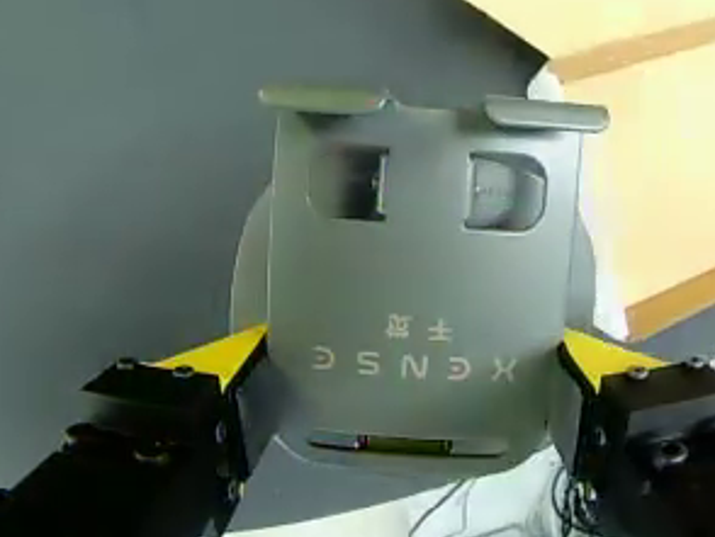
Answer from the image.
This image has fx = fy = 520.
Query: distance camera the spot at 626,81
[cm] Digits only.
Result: 24.6
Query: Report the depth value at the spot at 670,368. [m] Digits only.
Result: 0.076
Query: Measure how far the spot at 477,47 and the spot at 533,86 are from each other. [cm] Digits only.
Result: 4.5
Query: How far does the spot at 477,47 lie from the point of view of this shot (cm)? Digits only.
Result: 25.2
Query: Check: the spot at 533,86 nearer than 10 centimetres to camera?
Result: No
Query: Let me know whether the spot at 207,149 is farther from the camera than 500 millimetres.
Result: No
